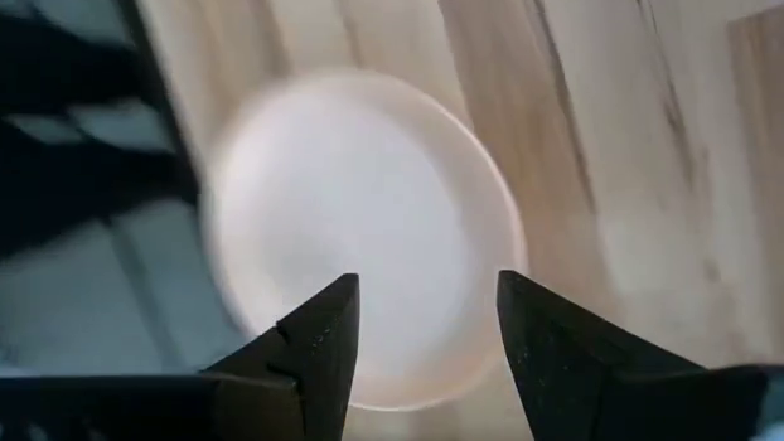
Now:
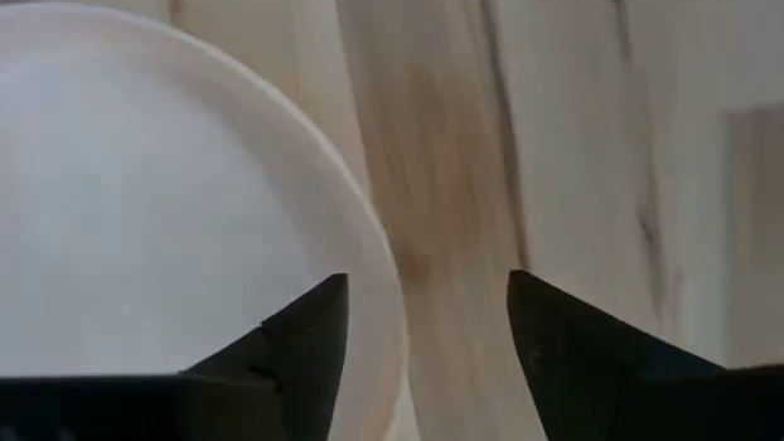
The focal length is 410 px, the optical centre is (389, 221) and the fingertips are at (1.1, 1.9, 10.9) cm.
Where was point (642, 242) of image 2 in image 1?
[667, 128]
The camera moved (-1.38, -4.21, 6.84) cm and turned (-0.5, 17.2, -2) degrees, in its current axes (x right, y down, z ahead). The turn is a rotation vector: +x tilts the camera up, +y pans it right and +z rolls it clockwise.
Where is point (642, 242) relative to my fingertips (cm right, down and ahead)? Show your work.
In image 1: (667, 128)
Lens distortion: small
Without the rotation = (667, 128) rotated by (0.5, -17.2, 2) degrees = (517, 144)
Disparity in x = 517 − 642 = -125 px
Pixels from centre = 517 − 389 = 128 px
Depth = (focal length × move right − pixels from centre × move ahead) ÷ disparity = (410 × (-1.38) − 128 × 6.84) ÷ (-125) = (-565.8 − 875.52) ÷ (-125) = -1441.32 ÷ (-125) = 11.5 cm
Right of the camera = (x − centre x) × depth ÷ focal length = (642 − 389) × 11.5 ÷ 410 = 7.1 cm
Down from the camera = (y − centre y) × depth ÷ focal length = (242 − 221) × 11.5 ÷ 410 = 0.6 cm
From the fingertips = (right, down, depth) − fingertips = (7.1, 0.6, 11.5) − (1.1, 1.9, 10.9) = (6.0, -1.3, 0.6) cm
Would closing now pinch that exact spot? no
